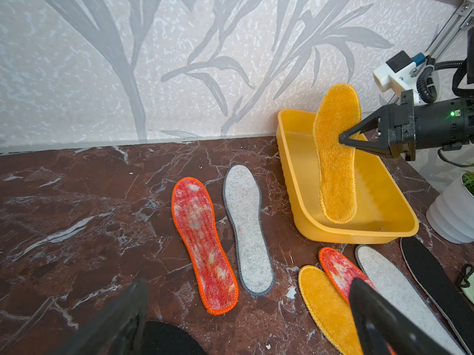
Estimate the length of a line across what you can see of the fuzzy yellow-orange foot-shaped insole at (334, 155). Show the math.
Actual size ≈ 23.2 cm
Endpoints: (332, 221), (338, 84)
Apparent size = √((338 − 332)² + (221 − 84)²) = 137 px
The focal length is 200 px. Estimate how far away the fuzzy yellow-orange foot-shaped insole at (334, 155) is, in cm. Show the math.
Distance from the camera = focal length × actual size / apparent size = 200 × 23.2 / 137 = 33.9 cm
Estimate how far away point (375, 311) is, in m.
0.075
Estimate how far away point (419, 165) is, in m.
0.667
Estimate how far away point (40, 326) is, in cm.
24.0
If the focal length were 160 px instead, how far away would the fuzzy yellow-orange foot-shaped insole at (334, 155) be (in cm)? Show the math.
Distance from the camera = focal length × actual size / apparent size = 160 × 23.2 / 137 = 27.1 cm
